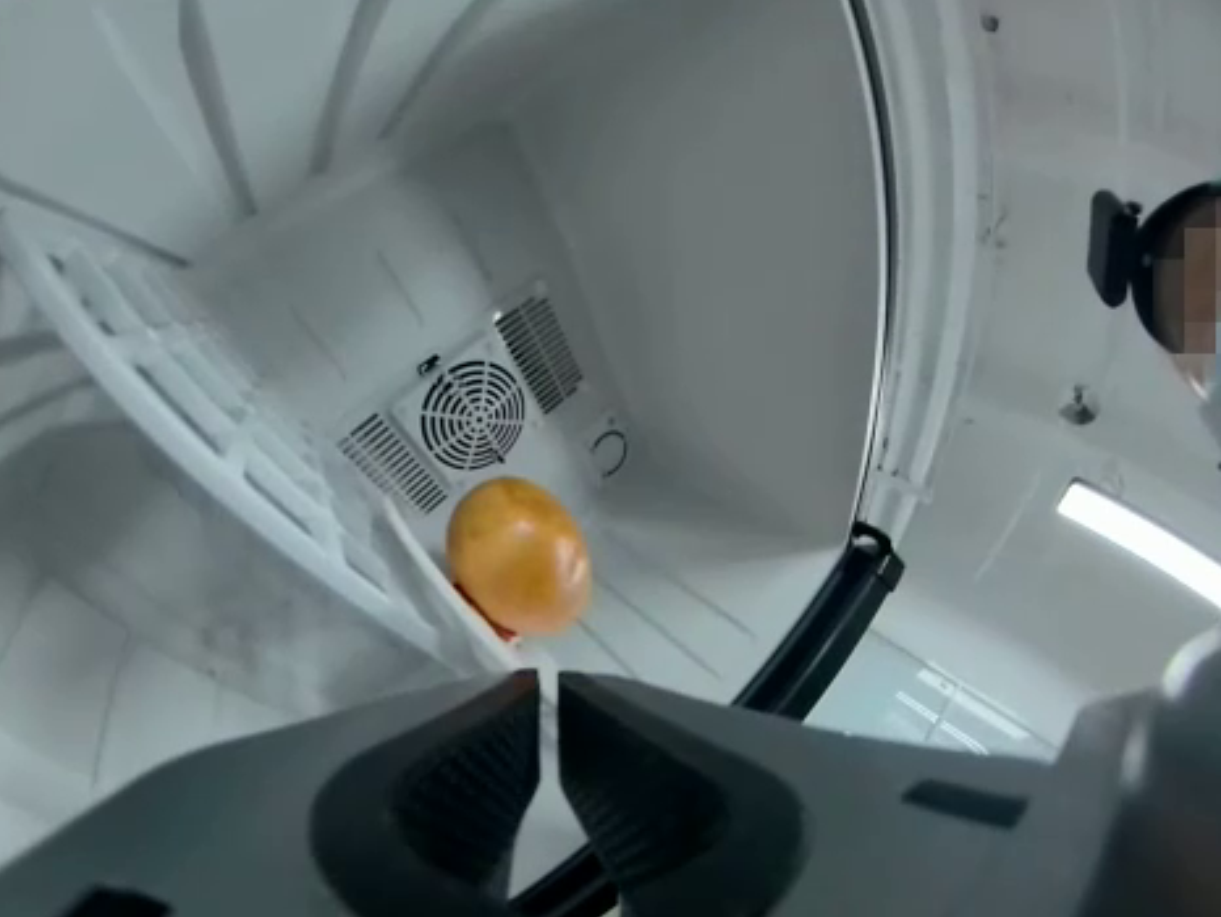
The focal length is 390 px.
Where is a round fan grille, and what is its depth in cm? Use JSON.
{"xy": [478, 402], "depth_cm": 27.5}
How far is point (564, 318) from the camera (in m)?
0.30
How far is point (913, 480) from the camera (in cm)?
172.2
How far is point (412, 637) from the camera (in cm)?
11.1
